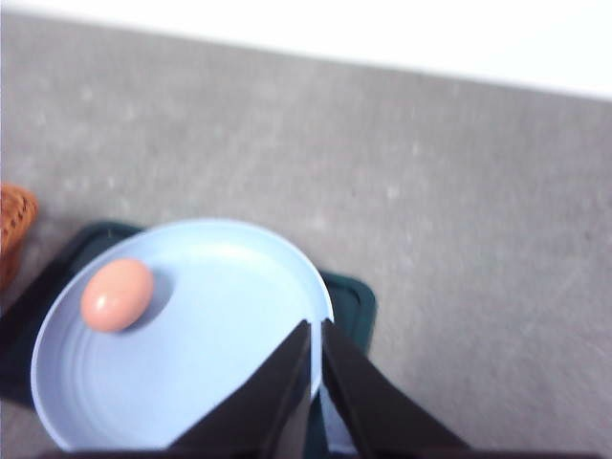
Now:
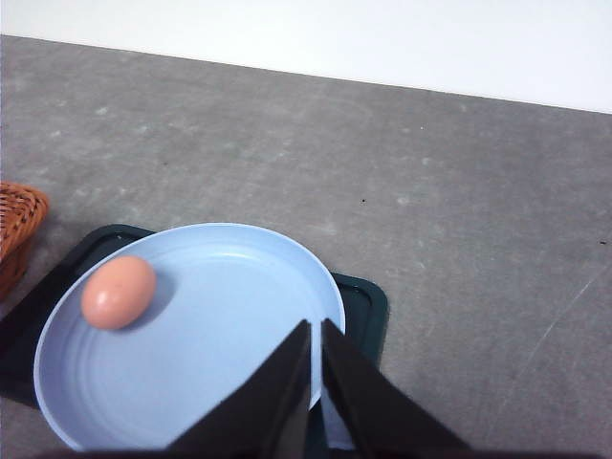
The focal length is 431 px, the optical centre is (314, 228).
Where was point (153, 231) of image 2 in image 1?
[144, 227]
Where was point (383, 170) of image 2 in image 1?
[374, 160]
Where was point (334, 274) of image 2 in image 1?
[322, 273]
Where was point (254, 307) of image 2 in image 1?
[246, 307]
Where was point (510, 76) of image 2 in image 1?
[504, 57]
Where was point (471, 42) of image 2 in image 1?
[466, 22]
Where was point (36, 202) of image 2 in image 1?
[25, 203]
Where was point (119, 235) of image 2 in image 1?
[110, 232]
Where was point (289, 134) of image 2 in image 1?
[279, 120]
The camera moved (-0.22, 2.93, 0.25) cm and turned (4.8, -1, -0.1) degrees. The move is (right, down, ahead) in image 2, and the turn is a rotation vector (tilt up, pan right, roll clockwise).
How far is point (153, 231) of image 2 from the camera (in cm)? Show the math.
Same point in image 1: (144, 227)
Lens distortion: small
Without the rotation = (144, 227) rotated by (-4.8, 1, 0.1) degrees = (152, 263)
Parallax in y = 263 - 231 = 32 px
Pixels from centre = 263 - 228 = 35 px
Depth = (focal length × move down - pixels from centre × move ahead) / parallax = (431 × 2.93 - 35 × 0.25) / 32 = (1262.83 - 8.75) / 32 = 1254.08 / 32 = 39.2 cm
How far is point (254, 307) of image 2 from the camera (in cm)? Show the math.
Same point in image 1: (246, 307)
Lens distortion: small
Without the rotation = (246, 307) rotated by (-4.8, 1, 0.1) degrees = (252, 345)
Parallax in y = 345 - 307 = 38 px
Pixels from centre = 345 - 228 = 117 px
Depth = (focal length × move down - pixels from centre × move ahead) / parallax = (431 × 2.93 - 117 × 0.25) / 38 = (1262.83 - 29.25) / 38 = 1233.58 / 38 = 32.5 cm
